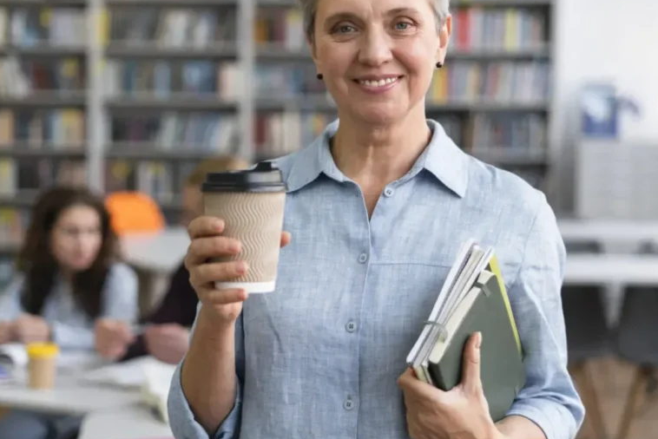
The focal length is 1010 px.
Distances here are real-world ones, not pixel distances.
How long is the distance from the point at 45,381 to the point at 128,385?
0.21 metres

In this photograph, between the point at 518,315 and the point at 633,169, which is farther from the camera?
the point at 633,169

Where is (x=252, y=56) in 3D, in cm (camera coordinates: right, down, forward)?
(-55, -116, 717)

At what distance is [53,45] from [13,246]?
4.94 feet

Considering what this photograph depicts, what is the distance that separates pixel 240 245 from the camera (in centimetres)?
108

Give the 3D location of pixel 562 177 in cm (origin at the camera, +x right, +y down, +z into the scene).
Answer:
(170, -31, 739)

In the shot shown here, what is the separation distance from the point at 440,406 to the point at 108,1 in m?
6.51

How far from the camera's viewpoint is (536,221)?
4.20 feet

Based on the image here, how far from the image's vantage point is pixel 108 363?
287 centimetres

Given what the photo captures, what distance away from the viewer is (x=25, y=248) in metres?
3.31

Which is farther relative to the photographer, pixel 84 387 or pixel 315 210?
pixel 84 387

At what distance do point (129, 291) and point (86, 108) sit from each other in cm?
424

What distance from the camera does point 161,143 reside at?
724cm

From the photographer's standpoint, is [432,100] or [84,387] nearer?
[84,387]

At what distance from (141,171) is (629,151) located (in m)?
3.42

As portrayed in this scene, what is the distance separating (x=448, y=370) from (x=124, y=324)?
1.86 m

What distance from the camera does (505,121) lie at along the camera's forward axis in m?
7.27

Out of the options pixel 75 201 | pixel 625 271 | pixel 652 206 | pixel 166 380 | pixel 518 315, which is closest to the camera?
pixel 518 315

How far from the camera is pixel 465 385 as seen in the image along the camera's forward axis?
3.92 feet

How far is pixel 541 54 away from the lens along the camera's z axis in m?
7.10

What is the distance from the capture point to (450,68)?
710cm

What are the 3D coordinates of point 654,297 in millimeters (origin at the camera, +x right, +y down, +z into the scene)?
(1372, 326, 4306)

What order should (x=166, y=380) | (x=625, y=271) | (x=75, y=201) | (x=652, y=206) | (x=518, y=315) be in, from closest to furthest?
(x=518, y=315), (x=166, y=380), (x=75, y=201), (x=625, y=271), (x=652, y=206)
